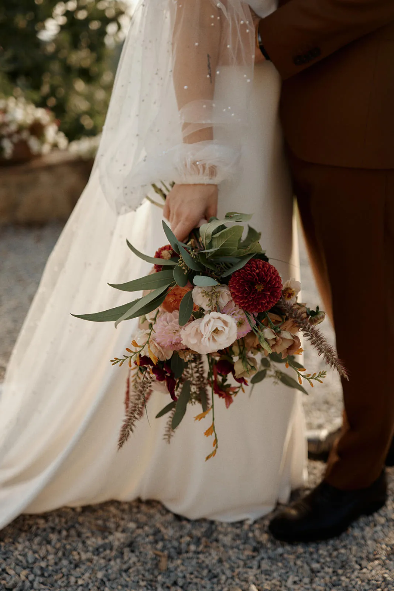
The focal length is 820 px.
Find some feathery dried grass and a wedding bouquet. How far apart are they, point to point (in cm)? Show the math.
Feathery dried grass: at (315, 338), depth ≈ 161.9 cm
Wedding bouquet: at (212, 323), depth ≈ 155.0 cm
Offset across the image ≈ 20.8 cm
Depth offset = 161.9 − 155.0 = 6.9 cm
Distance = √(offset across the image² + depth offset²) = √(20.8² + 6.9²) = 21.9 cm
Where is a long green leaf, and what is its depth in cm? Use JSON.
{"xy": [107, 314], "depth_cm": 165.5}
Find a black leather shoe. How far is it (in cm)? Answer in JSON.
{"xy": [327, 512], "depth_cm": 212.7}
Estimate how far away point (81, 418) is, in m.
2.119
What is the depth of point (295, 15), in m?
1.776
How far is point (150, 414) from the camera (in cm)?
212.2
